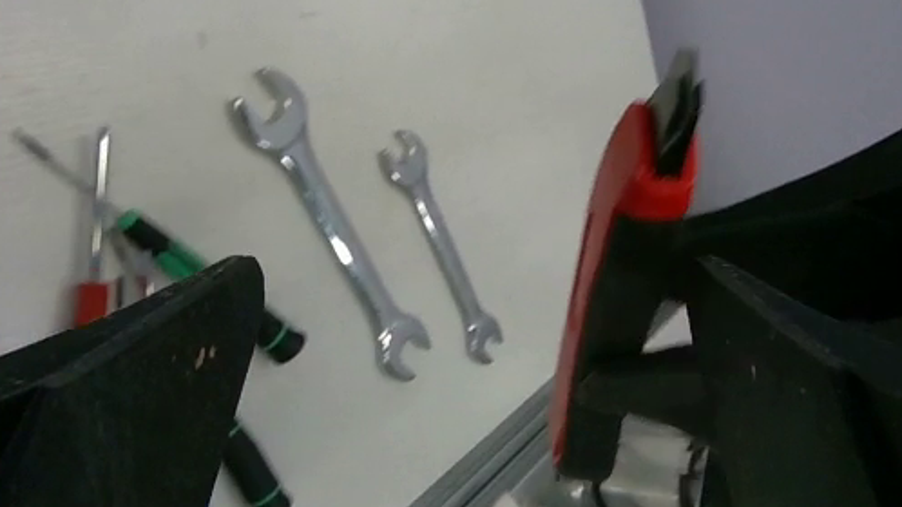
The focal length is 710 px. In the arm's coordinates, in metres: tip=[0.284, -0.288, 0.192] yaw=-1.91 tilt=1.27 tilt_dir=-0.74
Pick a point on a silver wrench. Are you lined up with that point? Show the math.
Silver wrench: at (283, 138)
Spot straight below the gripper: (97, 298)
Offset right in the image ≈ 0.082 m
Offset up in the image ≈ 0.081 m
Image right, in the arm's axes = (cos(yaw), sin(yaw)) = (cos(-1.91), sin(-1.91)) = (-0.333, -0.943)
Image up, in the arm's axes = (-sin(yaw), cos(yaw)) = (0.943, -0.333)
Move = offset right × image right + offset up × image up = 0.082 × (-0.333, -0.943) + 0.081 × (0.943, -0.333) = (0.049, -0.104) m
Goal = tip + move = (0.284, -0.288) + (0.049, -0.104) = (0.333, -0.392) m
Length of the move = √(0.049² + (-0.104)²) = 0.115 m
Lined up (within 0.02 m)? 0.115 ≥ 0.02, so no
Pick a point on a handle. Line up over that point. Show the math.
Handle: at (250, 473)
Spot straight below the gripper: (97, 298)
Offset right in the image ≈ 0.071 m
Offset up in the image ≈ -0.073 m
Image right, in the arm's axes = (cos(yaw), sin(yaw)) = (cos(-1.91), sin(-1.91)) = (-0.333, -0.943)
Image up, in the arm's axes = (-sin(yaw), cos(yaw)) = (0.943, -0.333)
Move = offset right × image right + offset up × image up = 0.071 × (-0.333, -0.943) + (-0.073) × (0.943, -0.333) = (-0.092, -0.043) m
Goal = tip + move = (0.284, -0.288) + (-0.092, -0.043) = (0.192, -0.331) m
Length of the move = √((-0.092)² + (-0.043)²) = 0.102 m
Lined up before the move (within 0.02 m)? 0.102 ≥ 0.02, so no
